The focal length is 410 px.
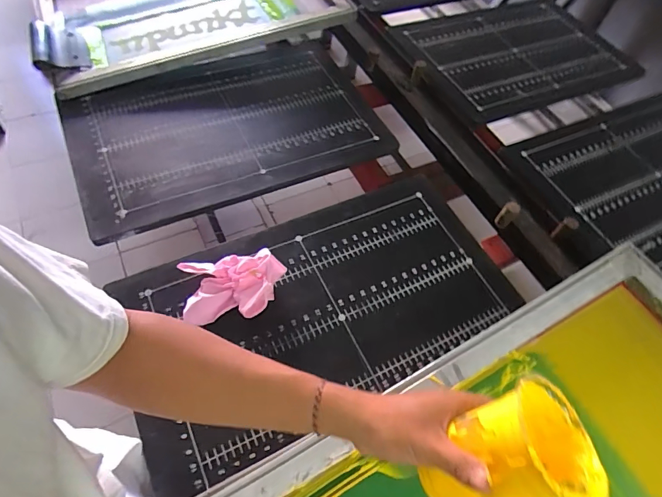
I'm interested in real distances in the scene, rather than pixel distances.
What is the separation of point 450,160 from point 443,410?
0.60 meters

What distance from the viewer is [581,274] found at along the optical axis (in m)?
0.53

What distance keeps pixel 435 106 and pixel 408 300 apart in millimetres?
455

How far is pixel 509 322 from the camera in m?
0.50

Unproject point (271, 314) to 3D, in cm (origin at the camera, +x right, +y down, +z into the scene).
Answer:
(-9.0, 10.0, 63.1)

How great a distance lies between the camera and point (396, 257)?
0.69 m

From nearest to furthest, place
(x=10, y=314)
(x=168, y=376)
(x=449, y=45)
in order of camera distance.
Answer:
(x=10, y=314) < (x=168, y=376) < (x=449, y=45)

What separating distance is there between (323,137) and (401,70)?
33.0 cm

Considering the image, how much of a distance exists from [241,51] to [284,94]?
14.0 centimetres

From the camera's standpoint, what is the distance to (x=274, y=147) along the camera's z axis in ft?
2.69

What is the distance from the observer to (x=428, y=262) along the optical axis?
694mm

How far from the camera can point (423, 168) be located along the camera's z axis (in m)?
0.95

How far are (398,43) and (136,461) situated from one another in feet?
3.33

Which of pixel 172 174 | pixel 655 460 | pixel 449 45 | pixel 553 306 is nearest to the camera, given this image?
pixel 553 306

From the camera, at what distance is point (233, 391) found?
1.183 feet

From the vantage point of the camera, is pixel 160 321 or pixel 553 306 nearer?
pixel 160 321

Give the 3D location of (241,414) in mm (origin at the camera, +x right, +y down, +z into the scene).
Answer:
(-79, 146, 367)

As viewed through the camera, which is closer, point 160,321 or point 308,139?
point 160,321

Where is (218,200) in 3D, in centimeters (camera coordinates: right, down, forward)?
(-19.5, -8.3, 72.0)

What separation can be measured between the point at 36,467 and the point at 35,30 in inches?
39.11

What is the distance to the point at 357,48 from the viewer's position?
1.06 meters

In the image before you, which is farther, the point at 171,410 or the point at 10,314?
the point at 171,410

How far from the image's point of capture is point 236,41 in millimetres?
897
